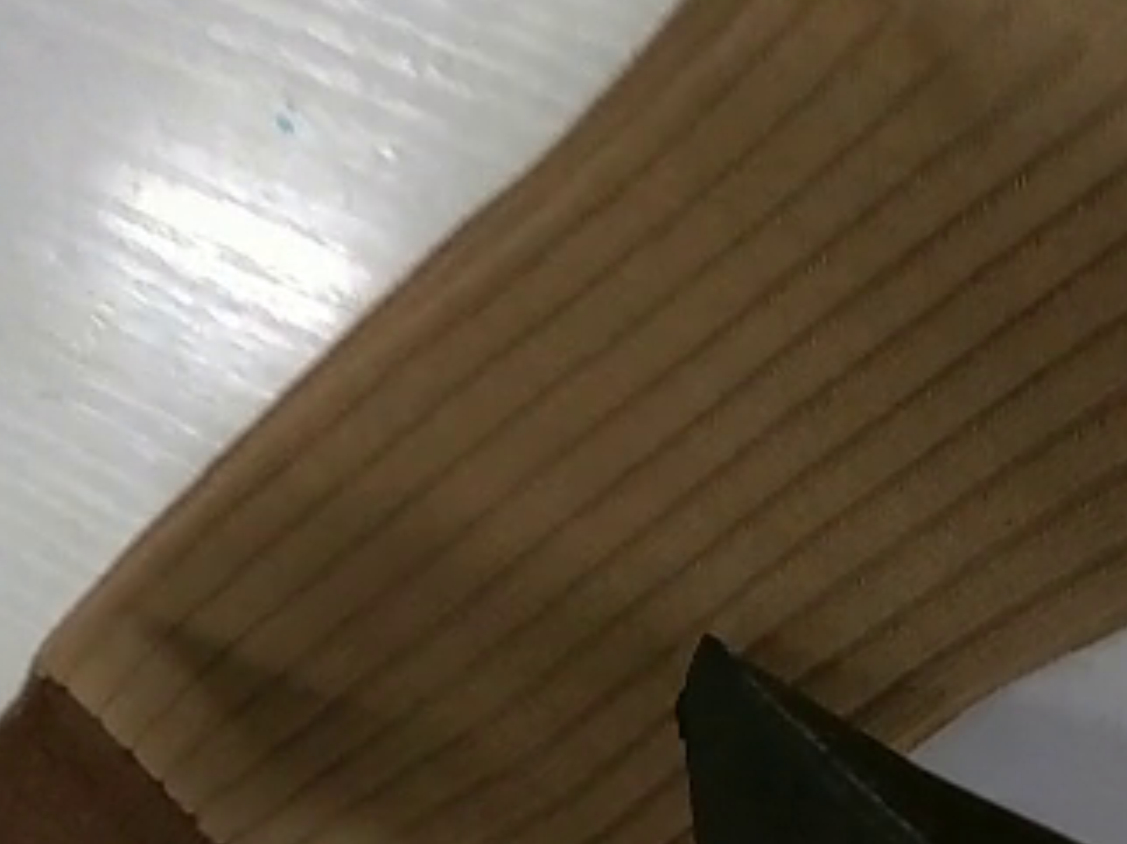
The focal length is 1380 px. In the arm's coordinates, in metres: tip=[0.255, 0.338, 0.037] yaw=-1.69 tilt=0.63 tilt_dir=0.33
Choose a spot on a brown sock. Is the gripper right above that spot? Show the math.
Brown sock: at (985, 288)
Going straight down, the gripper lands at: (377, 618)
Gap right in the image ≈ 0.062 m
Gap up in the image ≈ 0.043 m
Image right, in the arm's axes = (cos(yaw), sin(yaw)) = (cos(-1.69), sin(-1.69)) = (-0.119, -0.993)
Image up, in the arm's axes = (-sin(yaw), cos(yaw)) = (0.993, -0.119)
Move = gap right × image right + gap up × image up = 0.062 × (-0.119, -0.993) + 0.043 × (0.993, -0.119) = (0.035, -0.067) m
Target = tip + move = (0.255, 0.338) + (0.035, -0.067) = (0.290, 0.271) m
Distance to move = √(0.035² + (-0.067)²) = 0.076 m
Lined up (within 0.02 m)? 0.076 ≥ 0.02, so no
